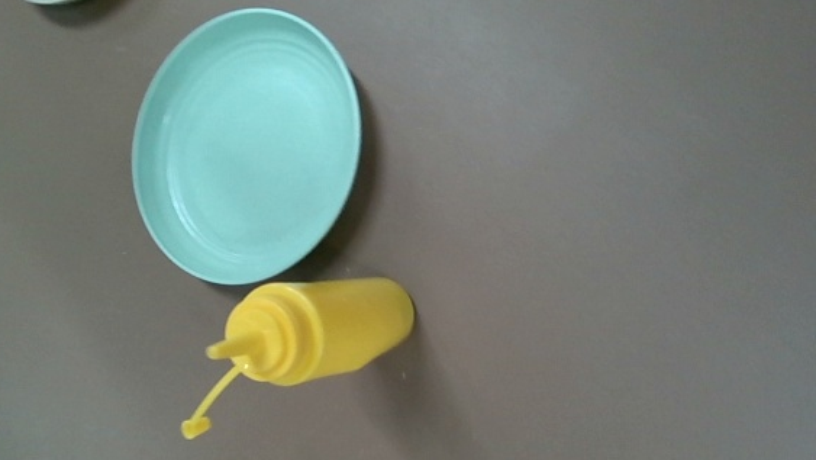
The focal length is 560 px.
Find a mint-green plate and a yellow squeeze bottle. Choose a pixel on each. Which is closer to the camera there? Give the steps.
Mint-green plate: pixel (242, 145), depth ≈ 42.5 cm
Yellow squeeze bottle: pixel (325, 331), depth ≈ 23.7 cm
Comparison: 23.7 < 42.5
Closer: yellow squeeze bottle
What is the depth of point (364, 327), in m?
0.282
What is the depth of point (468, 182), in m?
0.356
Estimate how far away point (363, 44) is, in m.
0.389
